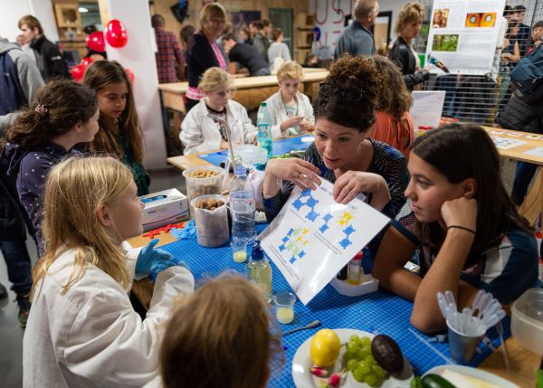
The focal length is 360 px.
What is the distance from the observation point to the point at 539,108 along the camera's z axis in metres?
3.19

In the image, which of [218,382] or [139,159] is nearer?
[218,382]

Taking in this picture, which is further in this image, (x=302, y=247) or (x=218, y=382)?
(x=302, y=247)

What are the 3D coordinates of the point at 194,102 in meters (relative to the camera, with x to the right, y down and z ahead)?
(-0.88, -1.04, 4.10)

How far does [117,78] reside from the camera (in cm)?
218

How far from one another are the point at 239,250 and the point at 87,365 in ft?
2.13

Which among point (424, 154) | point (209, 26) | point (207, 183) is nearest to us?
point (424, 154)

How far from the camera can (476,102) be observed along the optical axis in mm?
3781

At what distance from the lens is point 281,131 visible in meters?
3.29

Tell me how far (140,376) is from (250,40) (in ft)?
26.9

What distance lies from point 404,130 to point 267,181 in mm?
1380

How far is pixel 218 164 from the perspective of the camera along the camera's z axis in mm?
2547

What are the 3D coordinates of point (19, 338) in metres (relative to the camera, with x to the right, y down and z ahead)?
(-1.52, 0.87, 2.18)

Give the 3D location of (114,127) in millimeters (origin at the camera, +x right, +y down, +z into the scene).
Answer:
(-986, -415, 2271)

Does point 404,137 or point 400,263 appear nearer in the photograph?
point 400,263

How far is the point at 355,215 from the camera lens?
3.64 feet

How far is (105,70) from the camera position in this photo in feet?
7.05

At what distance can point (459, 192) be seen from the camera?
104 centimetres

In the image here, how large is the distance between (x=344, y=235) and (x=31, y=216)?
150cm

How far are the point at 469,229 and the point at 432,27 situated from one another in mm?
3209

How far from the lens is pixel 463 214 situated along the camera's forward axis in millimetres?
986

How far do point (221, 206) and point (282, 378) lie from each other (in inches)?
30.6

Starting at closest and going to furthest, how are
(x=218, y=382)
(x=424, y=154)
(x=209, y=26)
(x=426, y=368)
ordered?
(x=218, y=382) < (x=426, y=368) < (x=424, y=154) < (x=209, y=26)
